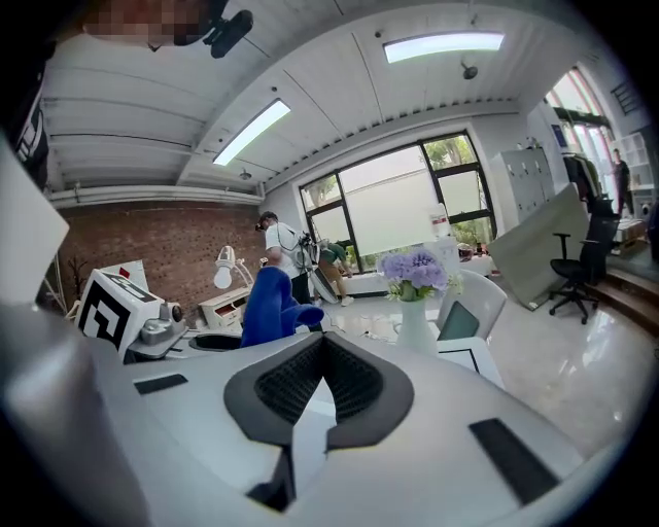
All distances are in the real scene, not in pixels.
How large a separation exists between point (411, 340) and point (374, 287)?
8.362ft

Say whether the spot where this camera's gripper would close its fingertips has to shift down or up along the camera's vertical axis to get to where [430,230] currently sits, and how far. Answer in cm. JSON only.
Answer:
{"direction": "up", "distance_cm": 46.4}

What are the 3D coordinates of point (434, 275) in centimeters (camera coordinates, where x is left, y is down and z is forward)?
(-17.3, 2.7, 22.7)

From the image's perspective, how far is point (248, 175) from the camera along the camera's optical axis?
2.155 meters

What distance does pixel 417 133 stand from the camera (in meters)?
1.945

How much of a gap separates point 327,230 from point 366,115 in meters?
2.200

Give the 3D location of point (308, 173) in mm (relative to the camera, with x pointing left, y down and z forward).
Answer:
(405, -1721, 2898)

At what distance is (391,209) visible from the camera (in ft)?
8.828

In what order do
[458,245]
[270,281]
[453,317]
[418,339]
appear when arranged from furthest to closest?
[458,245]
[453,317]
[418,339]
[270,281]

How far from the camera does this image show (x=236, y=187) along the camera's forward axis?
307.5 cm

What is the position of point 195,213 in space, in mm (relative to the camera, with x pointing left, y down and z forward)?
(2405, -815, 2246)

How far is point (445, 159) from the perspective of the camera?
206.0 cm

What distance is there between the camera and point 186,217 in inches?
82.84

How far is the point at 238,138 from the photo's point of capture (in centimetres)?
131.3

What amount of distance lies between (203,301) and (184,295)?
1.096ft

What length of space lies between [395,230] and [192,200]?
3.798 m

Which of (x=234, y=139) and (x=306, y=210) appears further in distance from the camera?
(x=306, y=210)

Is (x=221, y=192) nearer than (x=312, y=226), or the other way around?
(x=221, y=192)

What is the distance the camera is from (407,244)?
2.706m

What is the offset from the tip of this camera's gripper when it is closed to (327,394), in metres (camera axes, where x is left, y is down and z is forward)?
(-0.006, 0.282, 0.204)

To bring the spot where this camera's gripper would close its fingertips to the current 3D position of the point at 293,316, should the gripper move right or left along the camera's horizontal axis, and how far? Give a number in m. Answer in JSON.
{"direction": "left", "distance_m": 0.029}

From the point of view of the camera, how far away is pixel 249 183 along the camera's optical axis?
124.25 inches

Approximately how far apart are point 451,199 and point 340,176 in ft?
7.003

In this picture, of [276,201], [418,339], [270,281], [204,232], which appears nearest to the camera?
[270,281]

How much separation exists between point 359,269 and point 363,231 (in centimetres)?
77.2

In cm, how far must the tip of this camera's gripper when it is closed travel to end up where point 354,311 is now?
248.4

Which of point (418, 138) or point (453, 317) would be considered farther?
point (418, 138)
